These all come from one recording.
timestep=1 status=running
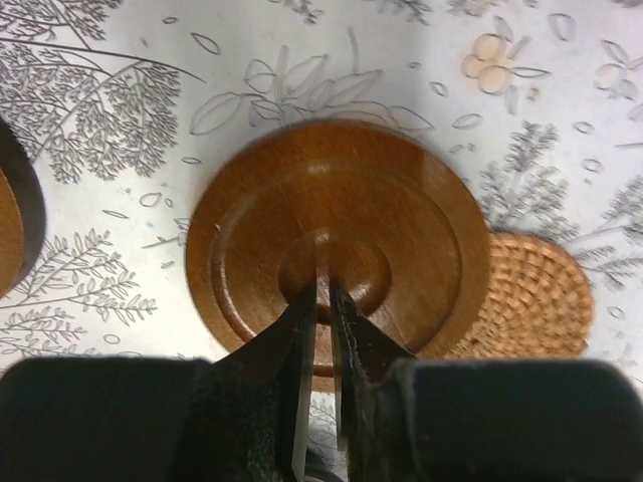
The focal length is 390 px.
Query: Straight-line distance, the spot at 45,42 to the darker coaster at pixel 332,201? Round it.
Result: 10 cm
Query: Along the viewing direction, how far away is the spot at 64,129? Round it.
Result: 13 cm
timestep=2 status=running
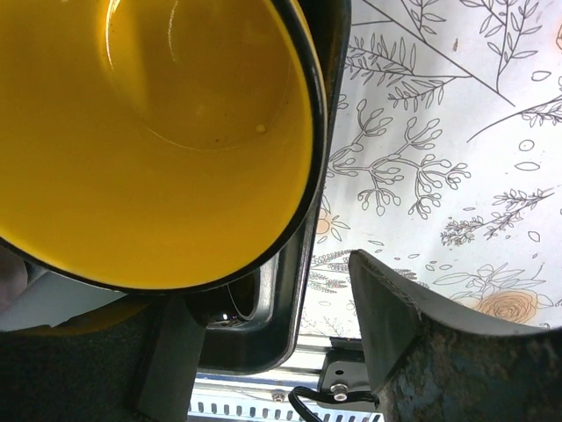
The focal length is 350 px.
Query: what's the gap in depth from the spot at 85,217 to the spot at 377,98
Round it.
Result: 4 cm
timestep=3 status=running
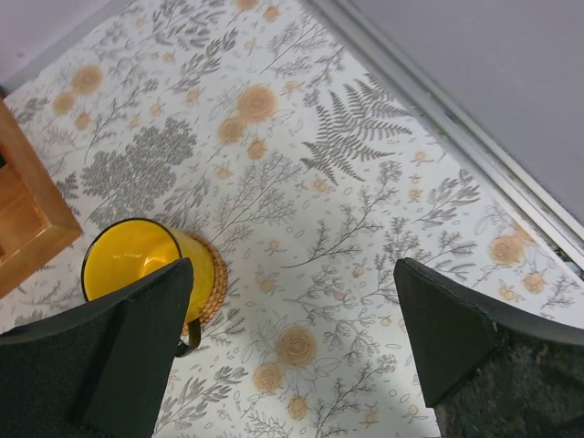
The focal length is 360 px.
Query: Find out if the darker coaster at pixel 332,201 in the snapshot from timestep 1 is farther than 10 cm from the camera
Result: yes
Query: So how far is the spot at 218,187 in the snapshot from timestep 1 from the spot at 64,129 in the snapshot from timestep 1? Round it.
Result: 5 cm
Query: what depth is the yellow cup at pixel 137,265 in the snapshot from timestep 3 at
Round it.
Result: 35 cm
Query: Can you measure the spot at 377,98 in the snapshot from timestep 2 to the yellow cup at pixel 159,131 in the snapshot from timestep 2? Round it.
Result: 9 cm
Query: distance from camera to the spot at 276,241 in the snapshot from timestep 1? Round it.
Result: 14 cm
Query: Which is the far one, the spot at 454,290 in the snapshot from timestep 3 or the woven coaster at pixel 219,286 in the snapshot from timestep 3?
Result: the woven coaster at pixel 219,286 in the snapshot from timestep 3
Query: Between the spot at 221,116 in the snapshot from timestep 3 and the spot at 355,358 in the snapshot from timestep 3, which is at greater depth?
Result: the spot at 221,116 in the snapshot from timestep 3
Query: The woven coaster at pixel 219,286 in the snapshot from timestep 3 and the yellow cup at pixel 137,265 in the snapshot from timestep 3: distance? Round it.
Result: 8 cm
